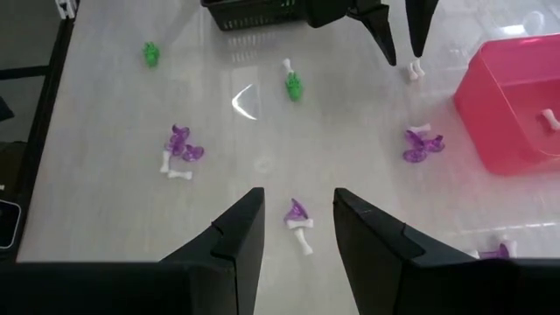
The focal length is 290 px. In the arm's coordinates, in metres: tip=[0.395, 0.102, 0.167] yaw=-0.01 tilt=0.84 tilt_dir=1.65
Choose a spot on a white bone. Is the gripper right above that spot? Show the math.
White bone: pixel (303, 240)
Where the gripper would land: (307, 262)
Error right in the picture: about -0.003 m
Error up in the picture: about 0.019 m
Picture right, in the arm's axes = (cos(yaw), sin(yaw)) = (cos(-0.01), sin(-0.01)) = (1.000, -0.010)
Picture up, in the arm's axes = (-sin(yaw), cos(yaw)) = (0.010, 1.000)
Move = error right * picture right + error up * picture up = -0.003 * (1.000, -0.010) + 0.019 * (0.010, 1.000) = (-0.003, 0.019) m
New position = tip + move = (0.395, 0.102) + (-0.003, 0.019) = (0.392, 0.121) m
Length of the move = sqrt((-0.003)^2 + 0.019^2) = 0.019 m
Lined up (within 0.02 m)? 0.019 < 0.02, so yes
